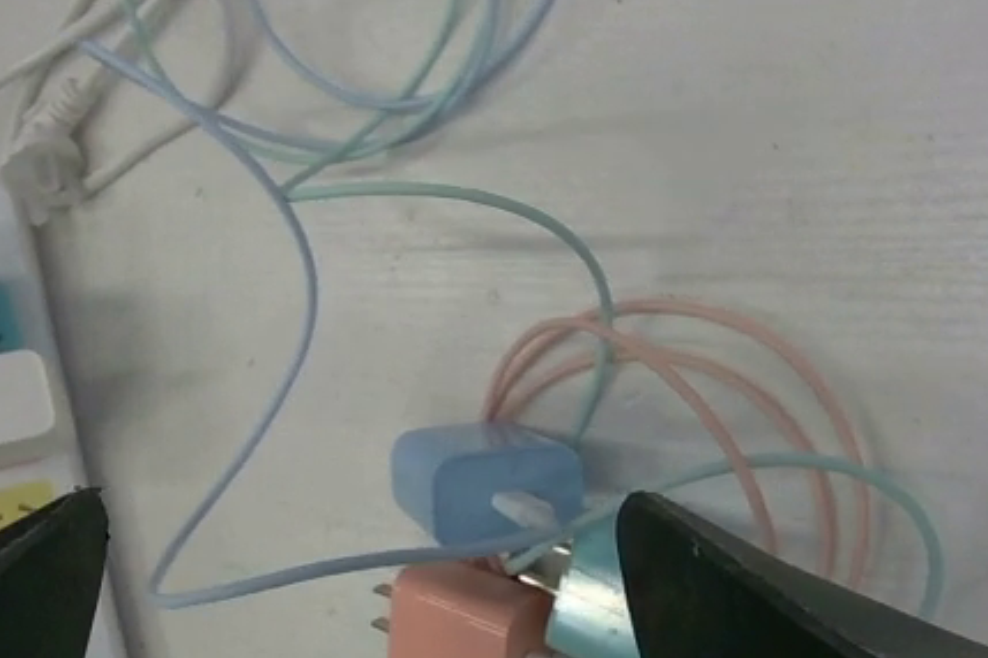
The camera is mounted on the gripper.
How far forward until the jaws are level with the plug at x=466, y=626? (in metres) ~0.036 m
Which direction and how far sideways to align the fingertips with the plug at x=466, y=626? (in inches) 1.2 in right
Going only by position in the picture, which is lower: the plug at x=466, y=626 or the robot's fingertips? the plug at x=466, y=626
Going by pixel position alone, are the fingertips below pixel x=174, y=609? no
